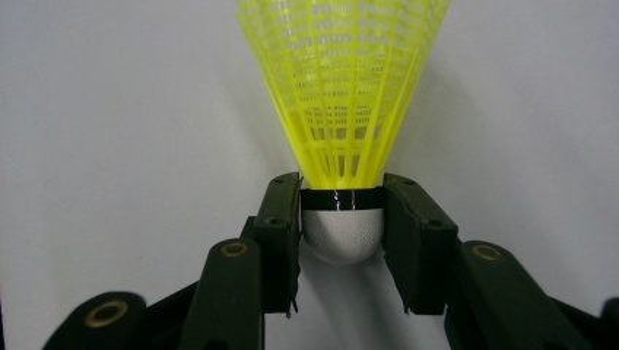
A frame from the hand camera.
The shuttlecock at (343,94) and the point at (437,54): which of them is farther from the lens?
(1) the shuttlecock at (343,94)
(2) the point at (437,54)
2
Between the point at (101,264) and the point at (97,308), what's closest to the camera?
(1) the point at (101,264)
(2) the point at (97,308)
2
If you measured straight from the point at (491,25) to the shuttlecock at (343,94) with a ruler, what would you get?
(1) 3.9 centimeters
(2) 9.6 centimeters
(3) 2.5 centimeters
(4) 6.1 centimeters
2
What's the distance from my viewpoint to the point at (108,286)?
(1) 18.3 centimeters
(2) 11.3 centimeters
2
Estimate the distance from the camera to the point at (85,57).
(1) 7.7 centimeters
(2) 14.4 centimeters
2
